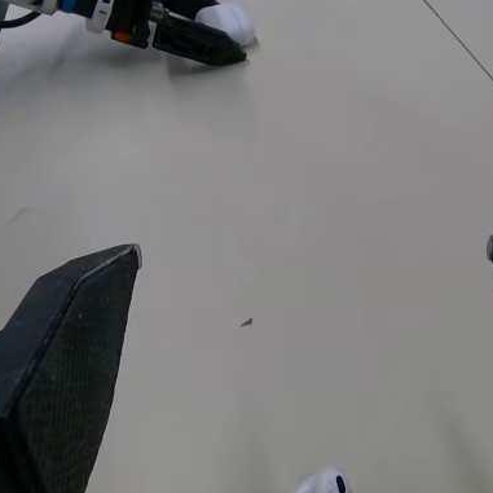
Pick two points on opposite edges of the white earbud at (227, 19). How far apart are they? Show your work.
Actual size ≈ 4.2 cm
Edges: (207, 8), (254, 33)
Apparent size = sqrt((254 - 207)^2 + (33 - 8)^2) = 53 px
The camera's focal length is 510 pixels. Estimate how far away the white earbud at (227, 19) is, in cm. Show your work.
Distance from the camera = focal length * actual size / apparent size = 510 * 4.2 / 53 = 40.4 cm
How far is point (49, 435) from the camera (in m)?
0.06
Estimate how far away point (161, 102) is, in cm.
36.1
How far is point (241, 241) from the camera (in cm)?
28.0
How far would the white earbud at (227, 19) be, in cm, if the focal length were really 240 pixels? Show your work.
Distance from the camera = focal length * actual size / apparent size = 240 * 4.2 / 53 = 19.0 cm
